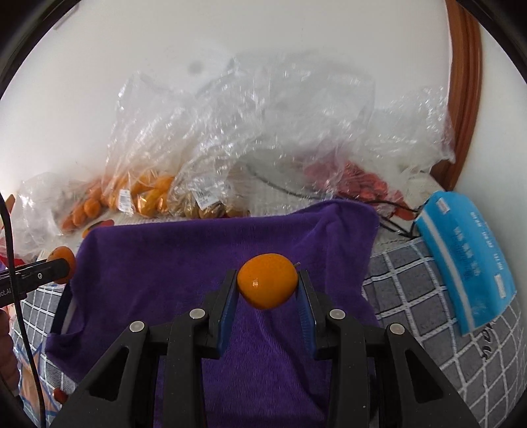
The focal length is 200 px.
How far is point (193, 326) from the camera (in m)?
0.066
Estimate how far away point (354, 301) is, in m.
0.136
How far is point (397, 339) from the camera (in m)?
0.054
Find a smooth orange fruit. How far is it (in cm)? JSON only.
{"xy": [267, 280], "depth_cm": 10.2}
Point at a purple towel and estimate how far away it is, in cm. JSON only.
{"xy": [147, 272], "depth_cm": 20.4}
